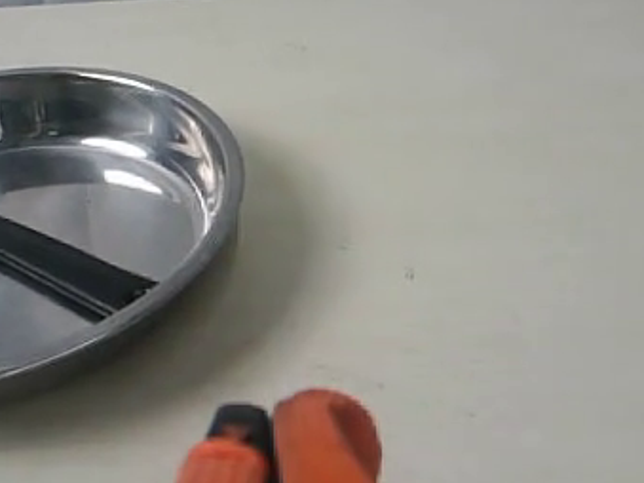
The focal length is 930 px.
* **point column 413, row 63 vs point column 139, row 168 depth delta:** 0.082 m
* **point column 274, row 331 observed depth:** 0.392 m
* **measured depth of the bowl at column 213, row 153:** 0.444 m
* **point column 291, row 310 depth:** 0.402 m
